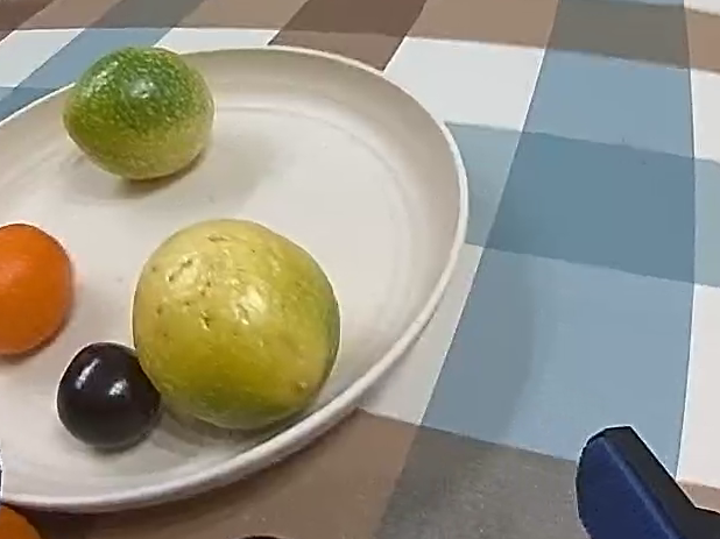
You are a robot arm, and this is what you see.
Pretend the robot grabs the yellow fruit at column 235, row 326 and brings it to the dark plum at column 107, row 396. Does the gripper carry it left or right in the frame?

left

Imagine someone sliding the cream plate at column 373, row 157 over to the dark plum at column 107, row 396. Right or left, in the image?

left

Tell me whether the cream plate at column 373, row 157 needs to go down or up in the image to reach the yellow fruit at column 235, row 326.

down

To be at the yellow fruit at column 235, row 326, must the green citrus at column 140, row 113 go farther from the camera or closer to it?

closer

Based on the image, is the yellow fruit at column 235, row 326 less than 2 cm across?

no

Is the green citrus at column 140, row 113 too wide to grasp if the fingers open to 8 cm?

no

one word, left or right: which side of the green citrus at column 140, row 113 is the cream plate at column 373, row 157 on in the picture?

right

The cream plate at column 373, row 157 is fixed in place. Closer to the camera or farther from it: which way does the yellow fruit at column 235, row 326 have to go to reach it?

farther

